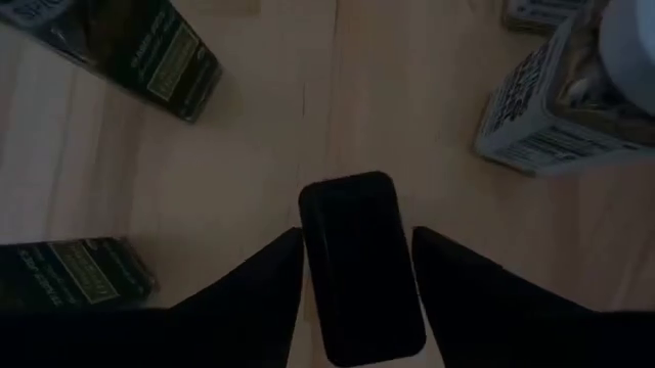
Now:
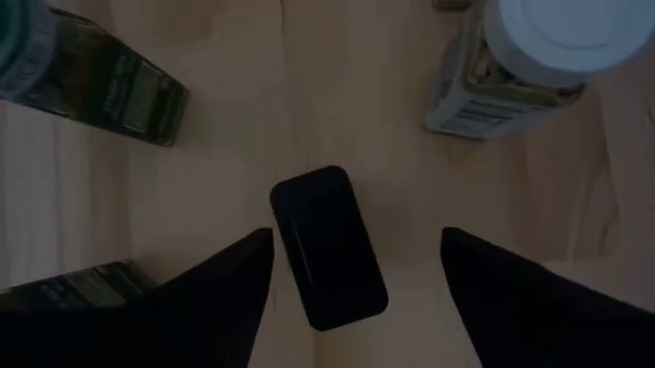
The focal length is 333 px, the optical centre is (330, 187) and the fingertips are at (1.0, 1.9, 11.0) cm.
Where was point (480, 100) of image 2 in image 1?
[562, 128]
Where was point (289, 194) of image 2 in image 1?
[323, 196]
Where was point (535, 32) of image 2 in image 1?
out of view
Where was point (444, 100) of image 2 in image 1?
[511, 123]
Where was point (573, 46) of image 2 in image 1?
out of view
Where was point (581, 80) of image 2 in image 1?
out of view
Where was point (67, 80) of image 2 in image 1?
[95, 21]
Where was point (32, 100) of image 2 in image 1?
[51, 36]
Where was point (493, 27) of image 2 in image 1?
[619, 36]
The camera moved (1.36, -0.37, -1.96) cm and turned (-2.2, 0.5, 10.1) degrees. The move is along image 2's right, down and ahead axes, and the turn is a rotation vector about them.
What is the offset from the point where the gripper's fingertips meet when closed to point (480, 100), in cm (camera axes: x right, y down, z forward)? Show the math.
Match in image 1: (562, 128)
Lens distortion: small
Without the rotation = (562, 128) rotated by (2.2, -0.5, -10.1) degrees = (545, 75)
Disparity in x = 545 - 480 = 65 px
Pixels from centre = 545 - 330 = 215 px
Depth = (focal length · move right - pixels from centre · move ahead) / disparity = (333 · 1.36 - 215 · (-1.96)) / 65 = (452.88 - (-421.4)) / 65 = 874.28 / 65 = 13.5 cm
Right of the camera = (x - centre x) · depth / focal length = (480 - 330) · 13.5 / 333 = 6.1 cm
Down from the camera = (y - centre y) · depth / focal length = (100 - 187) · 13.5 / 333 = -3.5 cm
From the fingertips = (right, down, depth) - fingertips = (6.1, -3.5, 13.5) - (1.0, 1.9, 11.0) = (5.1, -5.4, 2.5) cm
Between the fingers? no
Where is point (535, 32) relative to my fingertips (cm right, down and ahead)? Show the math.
Match in image 1: out of view, so can't triangulate
Depth by eye ≈ 9.4 cm
Right of the camera ≈ 5.9 cm
Down from the camera ≈ -4.5 cm
From the fingertips = (right, down, depth) - fingertips = (5.9, -4.5, 9.4) - (1.0, 1.9, 11.0) = (4.9, -6.4, -1.6) cm
Between the fingers? no
